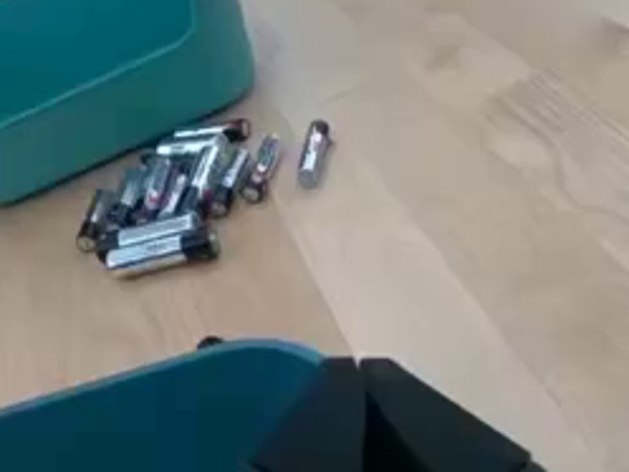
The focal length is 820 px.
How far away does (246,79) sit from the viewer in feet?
1.534

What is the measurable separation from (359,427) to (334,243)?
254 mm

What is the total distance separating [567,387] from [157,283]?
181 millimetres

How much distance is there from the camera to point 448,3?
48.2 centimetres

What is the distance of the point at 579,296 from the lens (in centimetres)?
27.1

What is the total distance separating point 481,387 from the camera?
0.255 m

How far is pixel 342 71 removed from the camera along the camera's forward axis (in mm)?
456

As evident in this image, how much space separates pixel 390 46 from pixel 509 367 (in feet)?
0.828

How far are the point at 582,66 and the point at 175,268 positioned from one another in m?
0.207

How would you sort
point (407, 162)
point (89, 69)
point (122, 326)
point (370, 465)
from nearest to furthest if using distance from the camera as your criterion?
1. point (370, 465)
2. point (122, 326)
3. point (407, 162)
4. point (89, 69)

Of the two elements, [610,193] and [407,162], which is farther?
[407,162]

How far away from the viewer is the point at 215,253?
354mm

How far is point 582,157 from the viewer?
329 millimetres

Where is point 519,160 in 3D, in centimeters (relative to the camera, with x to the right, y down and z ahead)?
(8.4, -3.1, 34.1)

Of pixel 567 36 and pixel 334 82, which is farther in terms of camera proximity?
pixel 334 82

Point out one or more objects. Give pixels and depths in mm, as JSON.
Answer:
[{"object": "silvery-white batteries", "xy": [173, 198], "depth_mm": 389}]

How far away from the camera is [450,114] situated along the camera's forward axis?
38.5 centimetres

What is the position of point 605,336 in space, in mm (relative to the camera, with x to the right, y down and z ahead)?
(89, 31, 255)
